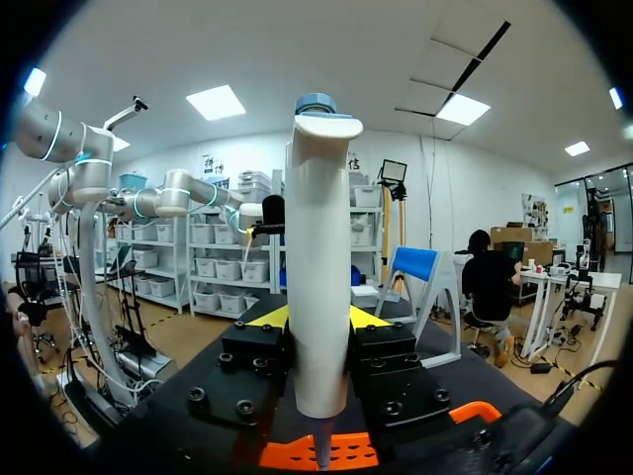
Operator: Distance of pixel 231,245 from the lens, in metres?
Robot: About 2.240 m.
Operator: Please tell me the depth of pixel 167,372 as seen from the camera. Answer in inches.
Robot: It's 28.5 in away.
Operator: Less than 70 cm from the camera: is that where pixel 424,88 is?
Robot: no
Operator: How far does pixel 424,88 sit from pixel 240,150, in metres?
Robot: Roughly 2.617 m.
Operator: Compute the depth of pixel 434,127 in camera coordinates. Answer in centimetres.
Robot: Estimated at 243.8 cm.
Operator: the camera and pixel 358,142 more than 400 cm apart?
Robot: no
